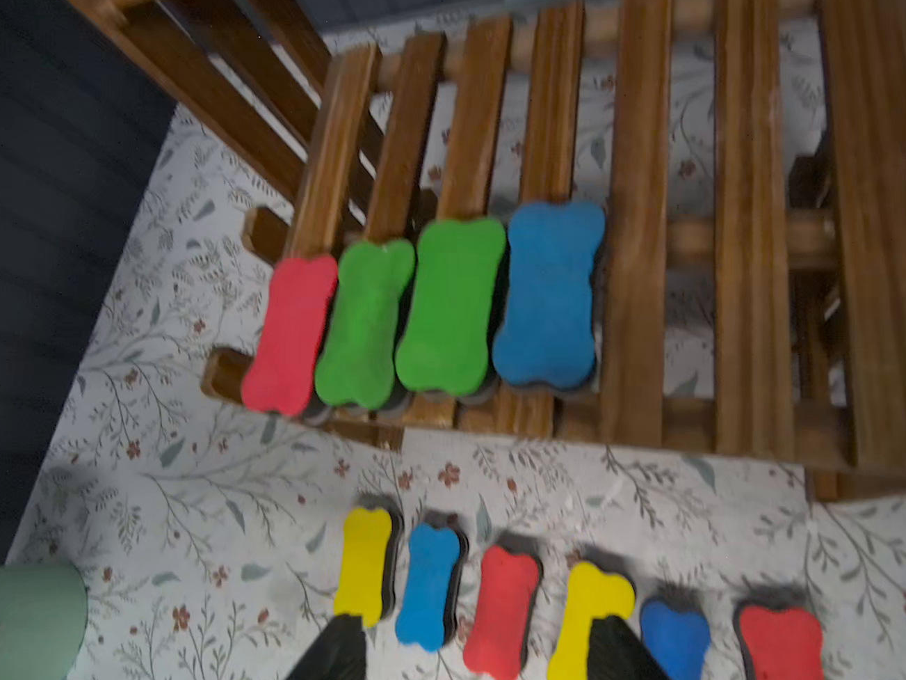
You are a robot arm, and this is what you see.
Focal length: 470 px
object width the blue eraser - 33 millimeters
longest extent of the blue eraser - 69 millimeters
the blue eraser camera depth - 179 millimeters
